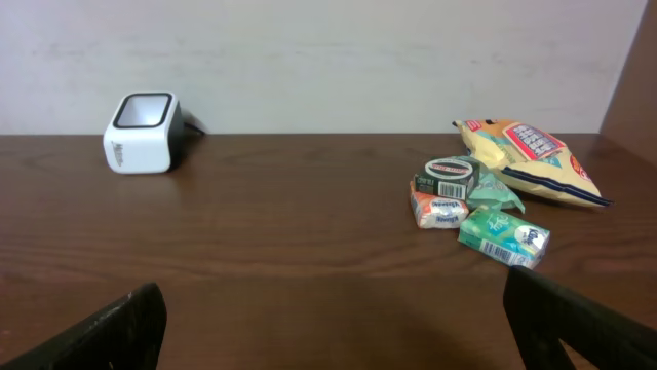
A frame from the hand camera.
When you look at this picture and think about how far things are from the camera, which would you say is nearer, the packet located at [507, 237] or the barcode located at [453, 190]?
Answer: The packet
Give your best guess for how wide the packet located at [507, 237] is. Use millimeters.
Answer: 50 mm
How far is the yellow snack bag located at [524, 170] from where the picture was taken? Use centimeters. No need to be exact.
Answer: 39 cm
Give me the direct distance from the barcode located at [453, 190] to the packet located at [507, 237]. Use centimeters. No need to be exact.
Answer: 8 cm
